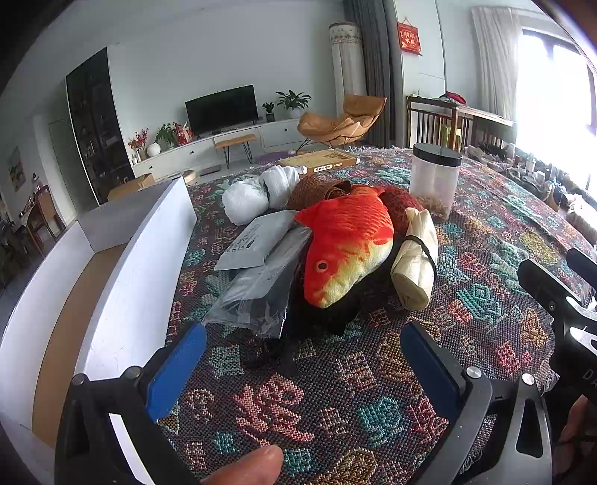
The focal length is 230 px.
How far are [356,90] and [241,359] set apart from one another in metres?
3.029

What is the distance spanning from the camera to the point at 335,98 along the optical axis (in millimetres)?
2460

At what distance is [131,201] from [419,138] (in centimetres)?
267.7

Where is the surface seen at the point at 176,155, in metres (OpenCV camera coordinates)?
(-1.563, -1.256, 2.354)

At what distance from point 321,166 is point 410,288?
42.9 cm

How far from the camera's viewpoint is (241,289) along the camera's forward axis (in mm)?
225

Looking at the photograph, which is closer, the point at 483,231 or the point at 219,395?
the point at 219,395

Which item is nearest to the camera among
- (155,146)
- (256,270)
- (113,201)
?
(256,270)

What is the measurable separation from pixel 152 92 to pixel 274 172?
10.023ft

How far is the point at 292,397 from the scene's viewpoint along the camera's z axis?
169mm

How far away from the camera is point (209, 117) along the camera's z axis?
2.309m

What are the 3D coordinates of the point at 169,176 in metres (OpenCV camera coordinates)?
(-1.697, -1.018, 2.462)

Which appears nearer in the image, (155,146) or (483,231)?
(483,231)

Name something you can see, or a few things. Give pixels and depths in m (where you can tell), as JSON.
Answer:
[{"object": "flat yellow box", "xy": [319, 162], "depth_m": 0.556}, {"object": "orange plush fish", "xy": [347, 246], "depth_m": 0.205}, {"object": "open white box", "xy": [93, 284]}, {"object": "cream rolled cloth", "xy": [416, 257], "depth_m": 0.210}, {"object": "clear jar", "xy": [435, 179]}, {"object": "patterned tablecloth", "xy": [485, 299], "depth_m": 0.212}]

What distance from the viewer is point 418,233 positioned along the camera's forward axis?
224mm

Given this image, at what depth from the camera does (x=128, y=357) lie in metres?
0.143

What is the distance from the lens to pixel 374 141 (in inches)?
98.81

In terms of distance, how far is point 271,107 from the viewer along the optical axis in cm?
244.0
